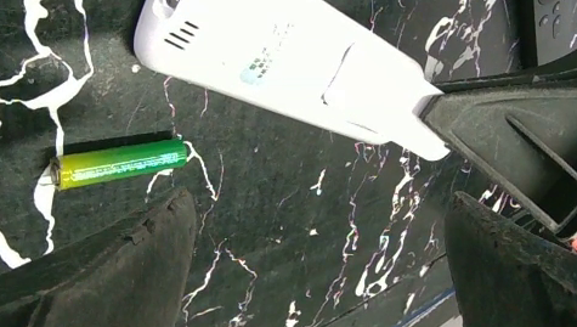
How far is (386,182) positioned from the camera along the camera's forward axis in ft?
1.029

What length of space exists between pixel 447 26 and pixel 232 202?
143mm

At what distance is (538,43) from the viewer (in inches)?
12.53

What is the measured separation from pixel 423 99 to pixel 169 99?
9.8 cm

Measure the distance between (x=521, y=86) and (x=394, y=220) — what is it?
0.160 meters

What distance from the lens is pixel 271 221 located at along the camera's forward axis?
26.0 centimetres

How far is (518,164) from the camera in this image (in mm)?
215

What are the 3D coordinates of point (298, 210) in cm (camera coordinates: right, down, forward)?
(0.6, 2.4, 26.9)

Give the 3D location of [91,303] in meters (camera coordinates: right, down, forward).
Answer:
(-0.032, 0.022, 0.088)

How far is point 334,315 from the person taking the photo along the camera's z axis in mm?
365

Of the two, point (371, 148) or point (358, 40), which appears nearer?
point (358, 40)

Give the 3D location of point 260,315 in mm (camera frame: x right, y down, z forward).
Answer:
(-15, 84, 300)

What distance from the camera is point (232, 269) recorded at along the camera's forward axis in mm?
260

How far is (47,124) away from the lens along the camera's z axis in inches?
6.30

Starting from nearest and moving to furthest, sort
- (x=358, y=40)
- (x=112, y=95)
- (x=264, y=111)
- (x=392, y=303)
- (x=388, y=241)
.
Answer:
(x=112, y=95), (x=358, y=40), (x=264, y=111), (x=388, y=241), (x=392, y=303)

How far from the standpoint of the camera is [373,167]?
294mm

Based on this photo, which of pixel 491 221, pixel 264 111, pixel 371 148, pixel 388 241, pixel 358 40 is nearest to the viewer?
pixel 491 221

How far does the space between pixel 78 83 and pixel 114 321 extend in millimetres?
86

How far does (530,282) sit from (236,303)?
21.0 cm

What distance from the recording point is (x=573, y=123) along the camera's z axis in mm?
211

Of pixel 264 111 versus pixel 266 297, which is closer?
pixel 264 111

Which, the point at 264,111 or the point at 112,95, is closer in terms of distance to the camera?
the point at 112,95

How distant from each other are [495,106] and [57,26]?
0.517 feet
